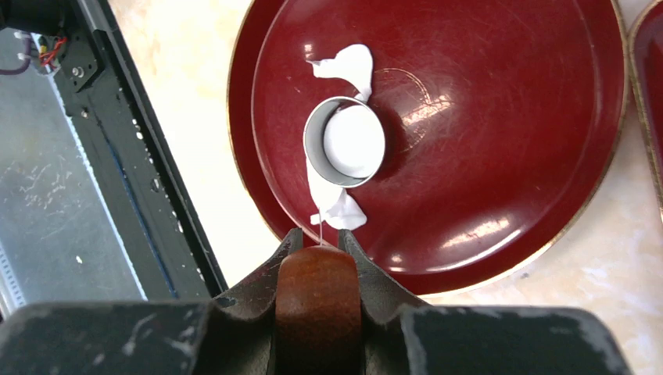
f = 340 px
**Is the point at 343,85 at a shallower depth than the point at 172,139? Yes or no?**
Yes.

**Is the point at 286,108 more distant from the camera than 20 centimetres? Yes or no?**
Yes.

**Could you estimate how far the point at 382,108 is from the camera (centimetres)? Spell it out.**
Twenty-eight centimetres.

